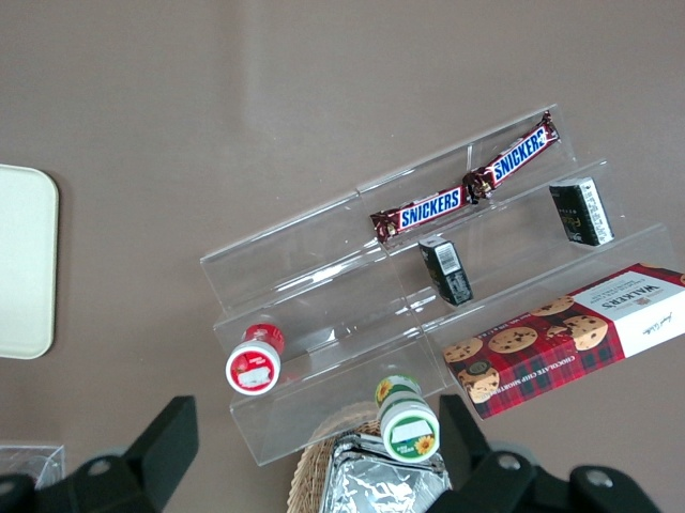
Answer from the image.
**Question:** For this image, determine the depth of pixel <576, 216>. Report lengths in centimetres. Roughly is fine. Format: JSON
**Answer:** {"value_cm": 48}

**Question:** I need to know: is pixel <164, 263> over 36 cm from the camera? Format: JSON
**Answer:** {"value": true}

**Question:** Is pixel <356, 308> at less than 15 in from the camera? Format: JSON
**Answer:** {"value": false}

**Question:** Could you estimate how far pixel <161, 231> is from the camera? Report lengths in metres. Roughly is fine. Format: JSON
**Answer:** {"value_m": 0.57}

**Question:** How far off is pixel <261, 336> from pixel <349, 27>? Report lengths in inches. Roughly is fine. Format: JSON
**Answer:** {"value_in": 16}

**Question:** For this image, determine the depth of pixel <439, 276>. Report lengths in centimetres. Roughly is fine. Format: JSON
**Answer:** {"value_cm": 47}

